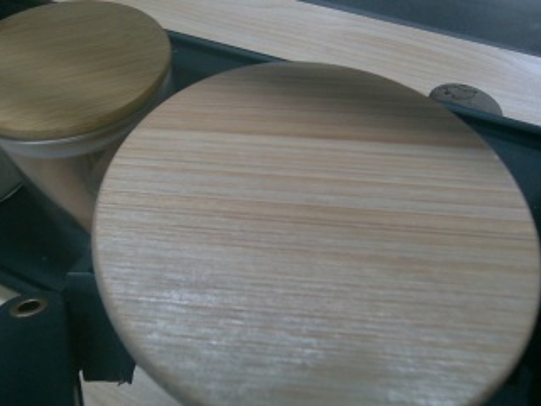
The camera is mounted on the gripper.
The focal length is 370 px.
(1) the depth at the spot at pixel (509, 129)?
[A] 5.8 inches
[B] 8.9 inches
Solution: [B] 8.9 inches
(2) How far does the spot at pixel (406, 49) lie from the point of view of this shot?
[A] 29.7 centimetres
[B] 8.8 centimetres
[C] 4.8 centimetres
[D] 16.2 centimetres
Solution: [A] 29.7 centimetres
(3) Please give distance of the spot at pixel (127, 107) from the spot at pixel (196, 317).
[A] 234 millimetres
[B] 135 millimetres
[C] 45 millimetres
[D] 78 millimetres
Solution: [D] 78 millimetres
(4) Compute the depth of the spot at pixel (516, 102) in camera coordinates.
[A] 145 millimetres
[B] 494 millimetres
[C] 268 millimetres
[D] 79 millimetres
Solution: [C] 268 millimetres
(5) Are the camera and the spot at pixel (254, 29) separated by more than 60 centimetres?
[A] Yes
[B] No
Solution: [B] No
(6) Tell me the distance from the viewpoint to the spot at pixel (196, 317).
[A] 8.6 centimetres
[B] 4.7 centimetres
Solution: [B] 4.7 centimetres
